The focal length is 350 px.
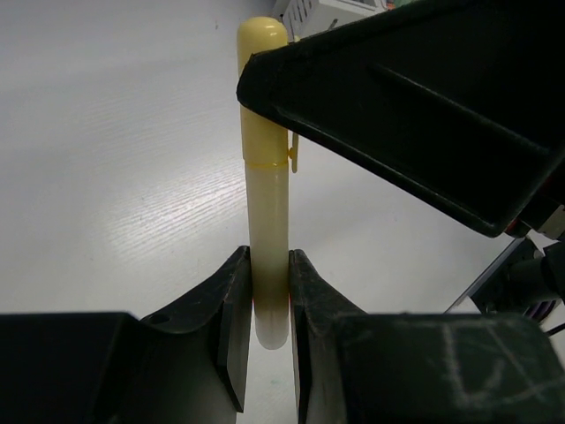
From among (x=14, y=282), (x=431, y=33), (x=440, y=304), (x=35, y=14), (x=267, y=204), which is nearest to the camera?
(x=431, y=33)

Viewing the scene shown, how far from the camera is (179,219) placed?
364 millimetres

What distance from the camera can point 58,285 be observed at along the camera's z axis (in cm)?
30.0

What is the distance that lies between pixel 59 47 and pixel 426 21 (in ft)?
1.43

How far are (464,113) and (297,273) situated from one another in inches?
2.57

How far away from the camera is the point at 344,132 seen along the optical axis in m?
0.09

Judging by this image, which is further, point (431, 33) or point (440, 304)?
point (440, 304)

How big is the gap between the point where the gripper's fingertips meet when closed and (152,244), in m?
0.23

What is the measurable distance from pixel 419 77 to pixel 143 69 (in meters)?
0.41

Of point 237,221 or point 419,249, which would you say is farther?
point 419,249

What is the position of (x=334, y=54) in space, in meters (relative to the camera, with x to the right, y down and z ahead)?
(0.012, -0.039, 0.083)

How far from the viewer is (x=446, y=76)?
0.267ft

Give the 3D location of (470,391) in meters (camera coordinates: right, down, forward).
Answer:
(0.016, 0.015, 0.030)

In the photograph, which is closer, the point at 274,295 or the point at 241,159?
the point at 274,295

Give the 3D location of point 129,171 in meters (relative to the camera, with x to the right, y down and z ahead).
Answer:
(-0.163, -0.048, 0.361)

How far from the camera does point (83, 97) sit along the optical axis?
1.211ft

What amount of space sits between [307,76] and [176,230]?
0.30 metres

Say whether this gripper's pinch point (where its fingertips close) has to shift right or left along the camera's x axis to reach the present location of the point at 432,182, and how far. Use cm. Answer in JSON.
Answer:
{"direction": "right", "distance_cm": 4.4}

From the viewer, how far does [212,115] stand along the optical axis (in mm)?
428

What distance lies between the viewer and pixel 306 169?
45.7 centimetres

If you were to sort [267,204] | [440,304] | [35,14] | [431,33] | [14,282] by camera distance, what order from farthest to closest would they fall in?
[440,304]
[35,14]
[14,282]
[267,204]
[431,33]

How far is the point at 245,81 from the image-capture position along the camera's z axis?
88mm

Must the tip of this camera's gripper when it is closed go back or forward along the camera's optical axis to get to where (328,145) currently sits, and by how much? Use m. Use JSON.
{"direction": "back", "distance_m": 0.058}

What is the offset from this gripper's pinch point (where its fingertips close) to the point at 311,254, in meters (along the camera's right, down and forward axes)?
(0.037, 0.029, 0.265)

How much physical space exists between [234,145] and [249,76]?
0.34m

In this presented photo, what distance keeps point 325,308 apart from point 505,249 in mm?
597

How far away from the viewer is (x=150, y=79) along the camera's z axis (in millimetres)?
410
